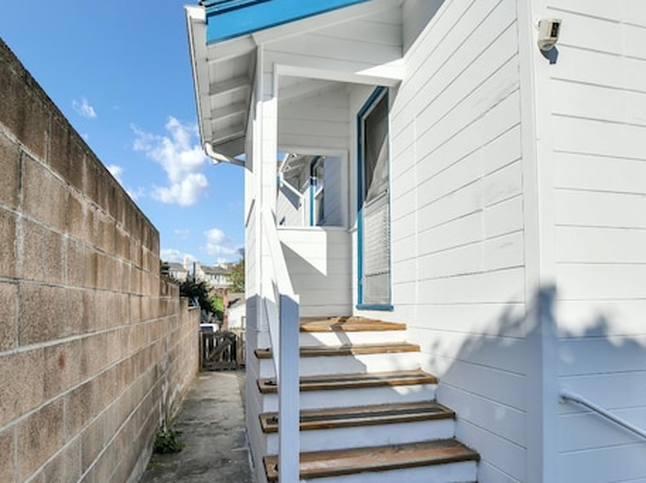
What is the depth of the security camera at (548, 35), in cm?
204.7
